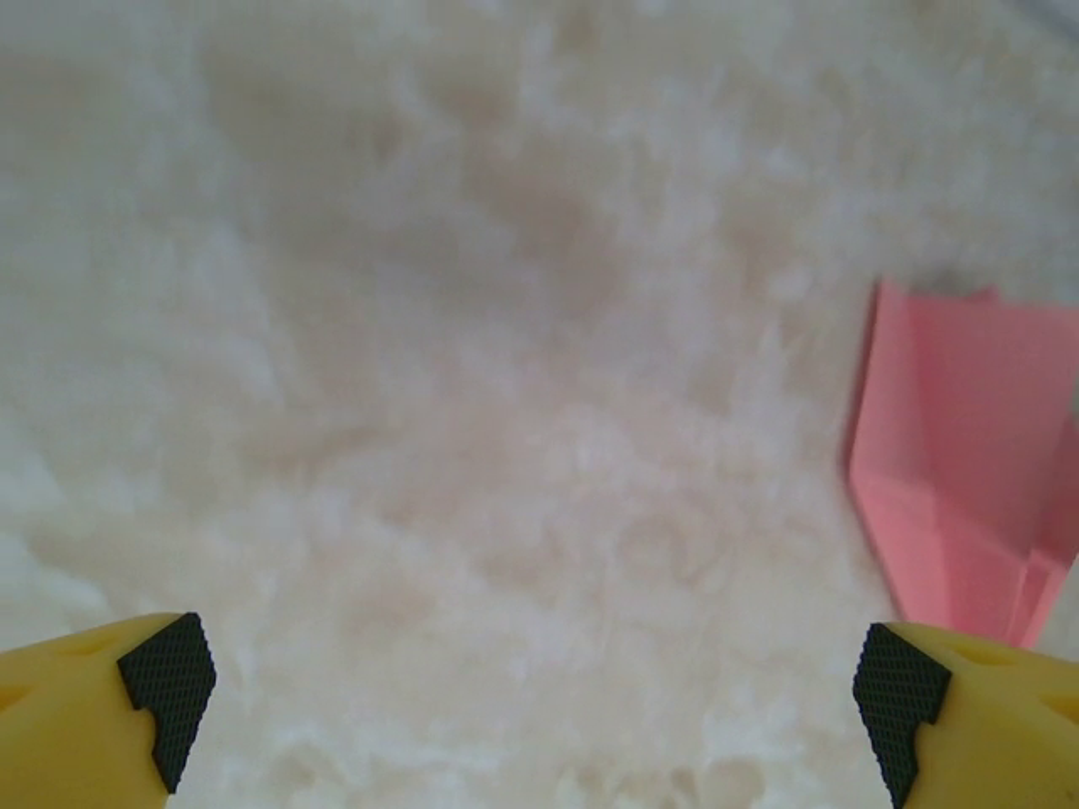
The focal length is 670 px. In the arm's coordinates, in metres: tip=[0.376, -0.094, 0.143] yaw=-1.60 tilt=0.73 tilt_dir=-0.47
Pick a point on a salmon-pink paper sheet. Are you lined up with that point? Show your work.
Salmon-pink paper sheet: at (965, 442)
Spot straight below the gripper: (389, 588)
Offset right in the image ≈ 0.240 m
Offset up in the image ≈ 0.058 m
Image right, in the arm's axes = (cos(yaw), sin(yaw)) = (cos(-1.60), sin(-1.60)) = (-0.029, -1.000)
Image up, in the arm's axes = (-sin(yaw), cos(yaw)) = (1.000, -0.029)
Move = offset right × image right + offset up × image up = 0.240 × (-0.029, -1.000) + 0.058 × (1.000, -0.029) = (0.051, -0.242) m
New position = tip + move = (0.376, -0.094) + (0.051, -0.242) = (0.427, -0.336) m
Length of the move = √(0.051² + (-0.242)²) = 0.247 m
Lined up (within 0.02 m)? 0.247 ≥ 0.02, so no
